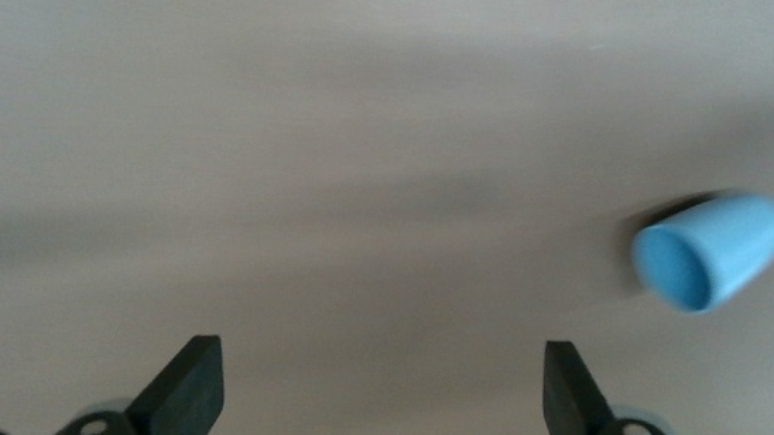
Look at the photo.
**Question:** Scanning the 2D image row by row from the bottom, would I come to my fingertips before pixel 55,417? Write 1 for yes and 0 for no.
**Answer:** 0

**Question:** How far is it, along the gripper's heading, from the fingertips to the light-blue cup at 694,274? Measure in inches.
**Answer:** ~11.3 in

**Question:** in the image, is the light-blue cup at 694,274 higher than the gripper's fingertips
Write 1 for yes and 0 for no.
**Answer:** 1

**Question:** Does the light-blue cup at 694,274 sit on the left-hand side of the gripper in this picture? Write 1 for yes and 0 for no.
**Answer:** 0

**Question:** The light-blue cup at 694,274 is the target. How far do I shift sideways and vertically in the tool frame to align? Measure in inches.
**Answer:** right: 9.5 in and down: 2.2 in

